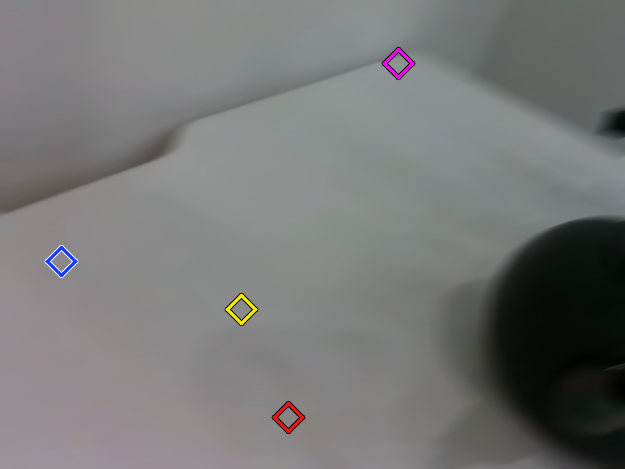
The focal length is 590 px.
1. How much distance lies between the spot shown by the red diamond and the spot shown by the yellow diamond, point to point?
0.067 metres.
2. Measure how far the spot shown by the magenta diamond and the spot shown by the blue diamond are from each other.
0.479 metres.
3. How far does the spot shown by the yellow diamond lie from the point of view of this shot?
0.308 metres.
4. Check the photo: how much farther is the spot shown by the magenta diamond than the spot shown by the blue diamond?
0.368 metres.
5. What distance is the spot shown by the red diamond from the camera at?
0.264 metres.
